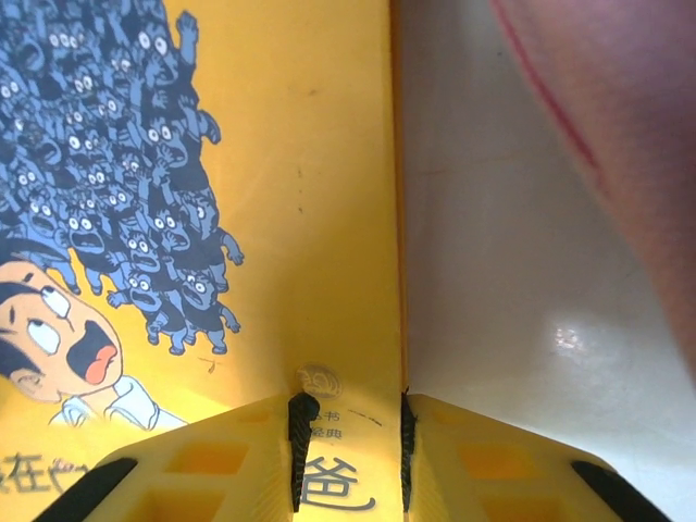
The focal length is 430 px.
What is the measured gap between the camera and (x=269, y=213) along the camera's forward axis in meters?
0.082

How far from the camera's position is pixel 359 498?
10.4 cm

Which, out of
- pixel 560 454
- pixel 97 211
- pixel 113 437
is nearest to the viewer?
pixel 560 454

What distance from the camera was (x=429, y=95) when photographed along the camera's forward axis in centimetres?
7.0

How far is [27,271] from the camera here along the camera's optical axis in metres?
0.099

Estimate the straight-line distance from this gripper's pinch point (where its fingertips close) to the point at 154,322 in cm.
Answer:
4.9

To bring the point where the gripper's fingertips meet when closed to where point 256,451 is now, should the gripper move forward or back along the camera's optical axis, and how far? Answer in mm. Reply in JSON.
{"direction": "back", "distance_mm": 27}

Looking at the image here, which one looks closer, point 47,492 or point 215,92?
point 215,92

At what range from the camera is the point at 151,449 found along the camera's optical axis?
2.59 inches

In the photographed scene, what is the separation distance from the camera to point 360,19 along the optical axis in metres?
0.066

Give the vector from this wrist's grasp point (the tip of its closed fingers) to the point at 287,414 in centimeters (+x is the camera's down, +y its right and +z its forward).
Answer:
(-0.5, -1.2, -1.5)

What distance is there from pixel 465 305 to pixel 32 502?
5.53 inches

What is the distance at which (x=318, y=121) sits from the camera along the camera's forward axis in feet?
0.242

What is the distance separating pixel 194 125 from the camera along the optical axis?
3.07 inches

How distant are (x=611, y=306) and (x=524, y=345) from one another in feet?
0.055

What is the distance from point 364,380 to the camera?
9.1 cm

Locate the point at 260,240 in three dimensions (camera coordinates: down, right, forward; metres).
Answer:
(-0.004, -0.017, 0.084)

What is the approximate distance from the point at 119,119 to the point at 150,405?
0.226ft

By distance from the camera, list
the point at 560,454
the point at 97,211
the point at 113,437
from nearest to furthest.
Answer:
the point at 560,454, the point at 97,211, the point at 113,437

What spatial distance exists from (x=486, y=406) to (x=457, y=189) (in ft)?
0.157

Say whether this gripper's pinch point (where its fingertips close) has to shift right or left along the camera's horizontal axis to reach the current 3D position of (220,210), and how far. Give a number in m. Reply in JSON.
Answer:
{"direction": "left", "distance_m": 0.026}

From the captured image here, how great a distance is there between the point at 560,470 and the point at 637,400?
0.107ft

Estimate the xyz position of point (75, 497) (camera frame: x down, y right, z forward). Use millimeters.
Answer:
(30, -34, 54)

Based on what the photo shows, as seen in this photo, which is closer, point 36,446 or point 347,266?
point 347,266

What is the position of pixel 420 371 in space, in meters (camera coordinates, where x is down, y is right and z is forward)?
(0.024, 0.016, 0.092)

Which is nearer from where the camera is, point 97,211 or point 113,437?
point 97,211

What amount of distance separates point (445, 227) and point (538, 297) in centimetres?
2.1
